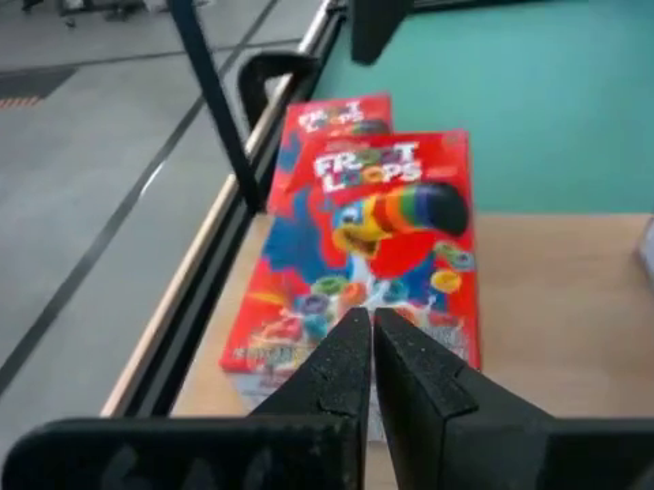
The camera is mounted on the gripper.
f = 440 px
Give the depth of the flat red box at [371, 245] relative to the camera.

148 mm

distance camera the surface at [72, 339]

1385 mm

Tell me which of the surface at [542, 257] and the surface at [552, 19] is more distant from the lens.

The surface at [552, 19]

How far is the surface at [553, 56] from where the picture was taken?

371 mm

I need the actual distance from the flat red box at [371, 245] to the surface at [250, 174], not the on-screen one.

99 mm

